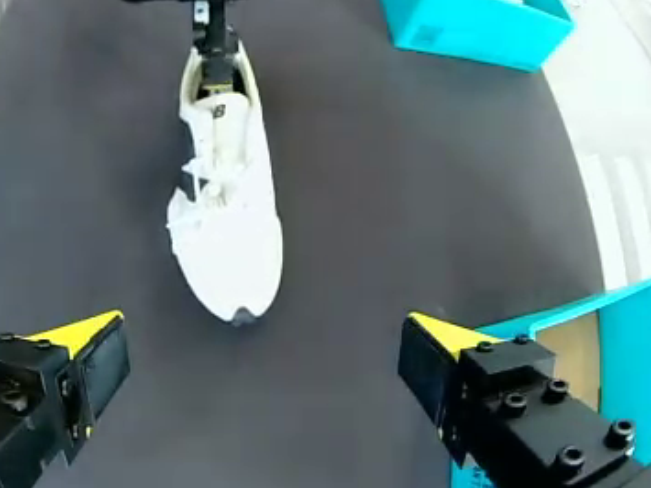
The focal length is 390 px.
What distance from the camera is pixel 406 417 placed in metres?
0.404

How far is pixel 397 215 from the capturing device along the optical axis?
45.5cm

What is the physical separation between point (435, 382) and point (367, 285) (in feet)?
1.080

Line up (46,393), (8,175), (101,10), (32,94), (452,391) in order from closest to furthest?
(46,393)
(452,391)
(8,175)
(32,94)
(101,10)

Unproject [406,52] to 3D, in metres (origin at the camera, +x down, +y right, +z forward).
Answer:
(-0.282, 0.131, 0.525)

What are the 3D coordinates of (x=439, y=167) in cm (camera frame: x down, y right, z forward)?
(-9.5, 15.1, 48.7)

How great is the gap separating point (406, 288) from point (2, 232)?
47.4 cm

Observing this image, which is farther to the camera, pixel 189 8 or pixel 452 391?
pixel 189 8

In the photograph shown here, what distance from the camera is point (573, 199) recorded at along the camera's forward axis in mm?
545

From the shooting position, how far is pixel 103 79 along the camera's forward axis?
0.402m

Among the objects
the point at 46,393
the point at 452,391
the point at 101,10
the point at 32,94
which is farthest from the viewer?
the point at 101,10

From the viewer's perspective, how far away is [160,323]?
1.192 feet

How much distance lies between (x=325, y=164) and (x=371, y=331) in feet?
0.651

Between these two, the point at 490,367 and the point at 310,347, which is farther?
the point at 310,347

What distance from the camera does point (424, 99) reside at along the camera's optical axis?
0.509 metres

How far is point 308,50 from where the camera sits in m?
0.482

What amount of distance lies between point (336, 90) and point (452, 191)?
0.658 feet

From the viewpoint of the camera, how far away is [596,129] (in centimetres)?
180.7

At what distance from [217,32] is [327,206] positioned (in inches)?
9.22

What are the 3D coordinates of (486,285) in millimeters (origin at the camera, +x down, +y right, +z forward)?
(58, 207, 466)

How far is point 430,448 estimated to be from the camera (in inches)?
15.82

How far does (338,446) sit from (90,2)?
68.9 centimetres
